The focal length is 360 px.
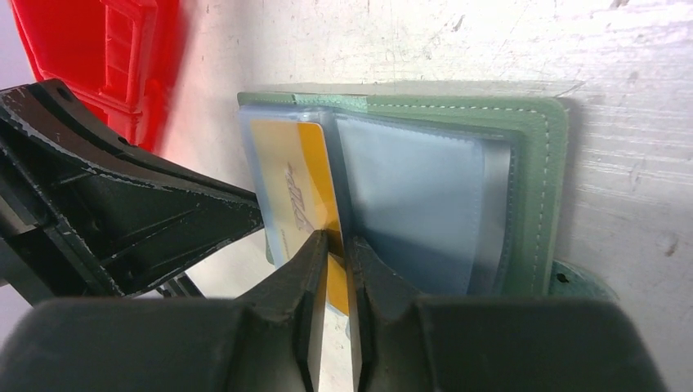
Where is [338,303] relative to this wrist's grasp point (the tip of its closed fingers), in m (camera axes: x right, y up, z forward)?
(0.001, -0.032, 0.015)

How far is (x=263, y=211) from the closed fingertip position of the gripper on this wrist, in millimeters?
57

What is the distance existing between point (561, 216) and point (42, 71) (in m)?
0.338

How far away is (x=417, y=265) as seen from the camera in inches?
4.87

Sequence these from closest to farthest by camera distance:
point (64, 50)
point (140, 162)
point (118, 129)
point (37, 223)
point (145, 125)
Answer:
point (37, 223) < point (140, 162) < point (64, 50) < point (118, 129) < point (145, 125)

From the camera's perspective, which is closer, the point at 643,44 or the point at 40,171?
the point at 643,44

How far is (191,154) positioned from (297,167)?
0.636 ft

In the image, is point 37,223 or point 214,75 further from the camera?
point 214,75

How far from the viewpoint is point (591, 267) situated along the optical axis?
0.284 feet

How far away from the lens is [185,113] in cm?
29.0

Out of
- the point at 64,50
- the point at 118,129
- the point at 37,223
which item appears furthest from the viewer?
the point at 118,129

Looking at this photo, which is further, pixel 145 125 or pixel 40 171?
pixel 145 125

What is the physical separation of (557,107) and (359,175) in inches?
2.70

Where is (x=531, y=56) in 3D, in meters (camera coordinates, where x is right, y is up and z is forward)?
(0.045, 0.033, 0.084)

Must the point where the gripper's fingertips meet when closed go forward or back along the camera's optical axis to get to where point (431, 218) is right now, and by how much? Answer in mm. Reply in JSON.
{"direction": "back", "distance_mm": 37}

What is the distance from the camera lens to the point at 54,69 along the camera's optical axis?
26.2 centimetres

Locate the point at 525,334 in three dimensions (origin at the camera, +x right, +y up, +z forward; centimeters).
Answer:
(1.6, -1.2, 3.1)

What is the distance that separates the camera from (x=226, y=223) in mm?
186

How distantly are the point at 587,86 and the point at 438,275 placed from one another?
6.8 centimetres

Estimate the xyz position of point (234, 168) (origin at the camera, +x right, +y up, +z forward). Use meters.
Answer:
(-0.074, 0.018, 0.241)

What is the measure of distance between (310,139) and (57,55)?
256mm

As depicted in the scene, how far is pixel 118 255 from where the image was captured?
6.48 inches

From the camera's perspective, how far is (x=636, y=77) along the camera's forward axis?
7.1 cm

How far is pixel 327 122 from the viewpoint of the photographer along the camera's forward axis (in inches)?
5.14

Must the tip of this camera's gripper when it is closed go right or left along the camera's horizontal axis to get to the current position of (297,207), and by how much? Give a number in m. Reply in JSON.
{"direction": "left", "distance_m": 0.018}

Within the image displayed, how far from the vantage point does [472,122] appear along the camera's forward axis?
0.096 metres
